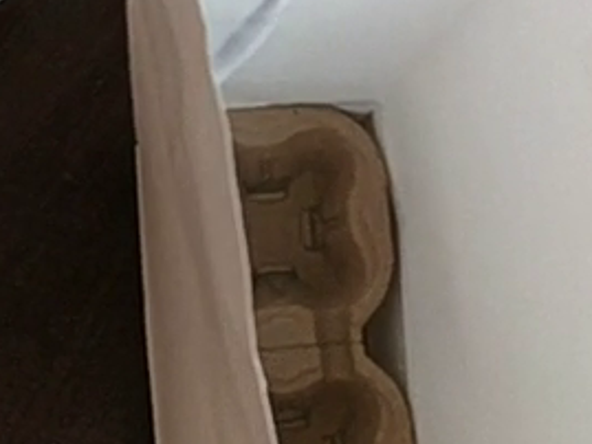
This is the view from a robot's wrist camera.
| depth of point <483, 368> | 299 millimetres. |
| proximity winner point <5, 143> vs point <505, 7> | Point <505, 7>. |
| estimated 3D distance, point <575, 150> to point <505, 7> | 67 millimetres. |
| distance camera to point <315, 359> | 350 millimetres. |
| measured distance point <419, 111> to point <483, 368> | 123 millimetres. |
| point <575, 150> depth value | 245 millimetres. |
